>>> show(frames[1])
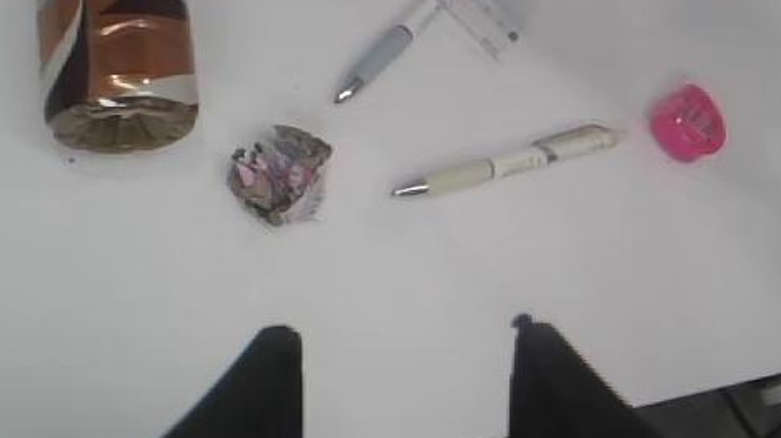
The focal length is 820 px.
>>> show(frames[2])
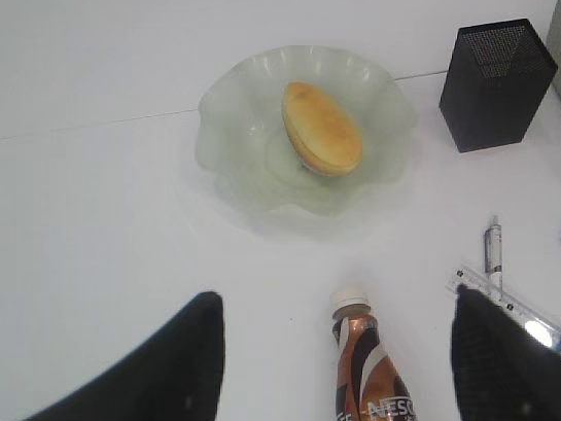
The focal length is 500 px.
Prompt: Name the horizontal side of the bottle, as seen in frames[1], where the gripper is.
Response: Right

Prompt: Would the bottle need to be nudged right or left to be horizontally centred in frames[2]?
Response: Left

